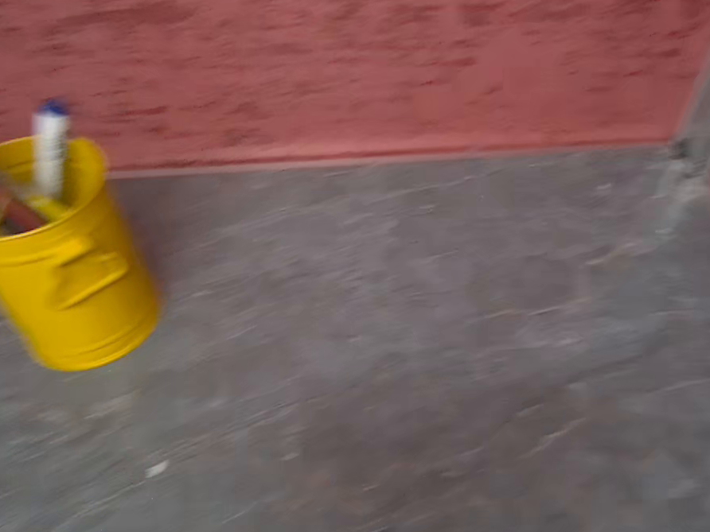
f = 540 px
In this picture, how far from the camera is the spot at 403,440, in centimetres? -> I'd estimate 33.6 cm.
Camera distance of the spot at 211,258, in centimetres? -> Close to 45.1 cm.
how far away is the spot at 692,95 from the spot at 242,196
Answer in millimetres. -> ~461 mm
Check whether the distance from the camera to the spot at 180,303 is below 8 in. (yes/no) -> no
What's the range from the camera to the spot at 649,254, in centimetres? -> 43.6 cm.
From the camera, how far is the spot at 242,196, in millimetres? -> Somewhere near 500 mm.
